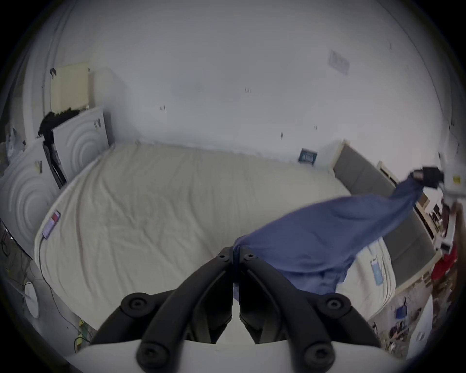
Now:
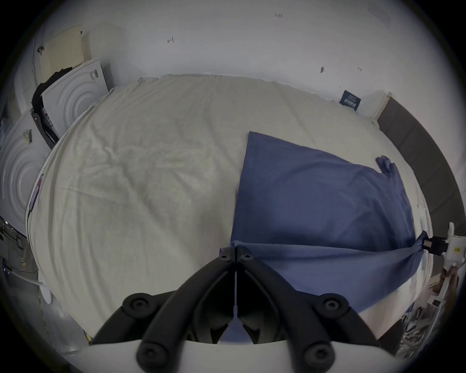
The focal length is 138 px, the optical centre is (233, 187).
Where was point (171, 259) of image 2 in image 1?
hidden
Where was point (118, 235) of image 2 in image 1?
[158, 280]
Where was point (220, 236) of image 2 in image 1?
hidden
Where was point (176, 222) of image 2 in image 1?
[188, 275]
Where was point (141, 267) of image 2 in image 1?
hidden
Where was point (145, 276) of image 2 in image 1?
hidden
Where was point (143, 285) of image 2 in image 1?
hidden
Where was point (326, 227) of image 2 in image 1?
hidden
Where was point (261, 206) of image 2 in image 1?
hidden
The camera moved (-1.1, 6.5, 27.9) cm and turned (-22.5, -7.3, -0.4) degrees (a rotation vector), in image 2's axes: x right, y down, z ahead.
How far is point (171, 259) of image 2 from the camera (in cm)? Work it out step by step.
In image 1: hidden, so can't triangulate
Depth ≈ 14.7 cm
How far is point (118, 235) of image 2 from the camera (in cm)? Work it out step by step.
In image 1: (158, 280)
Lens distortion: too large to triangulate
Depth ≈ 15.2 cm
